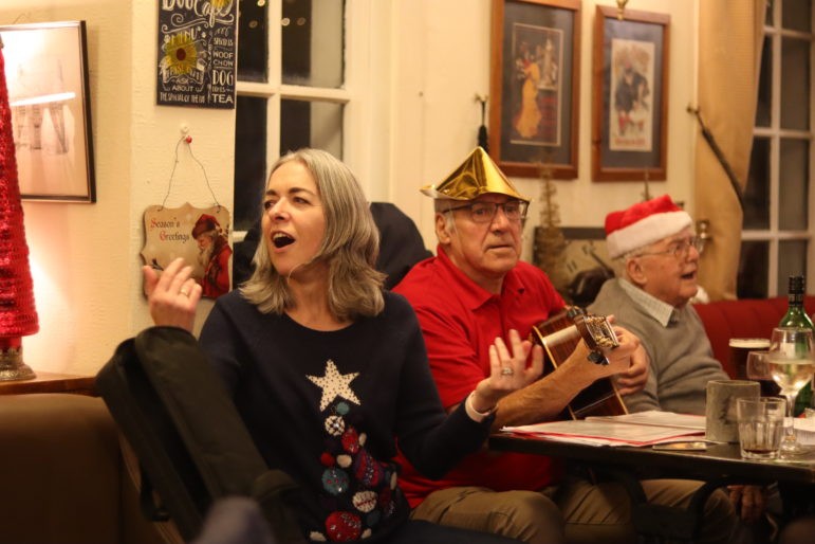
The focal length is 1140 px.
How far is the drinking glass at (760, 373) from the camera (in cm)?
297.3
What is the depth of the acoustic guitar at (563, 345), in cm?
308.6
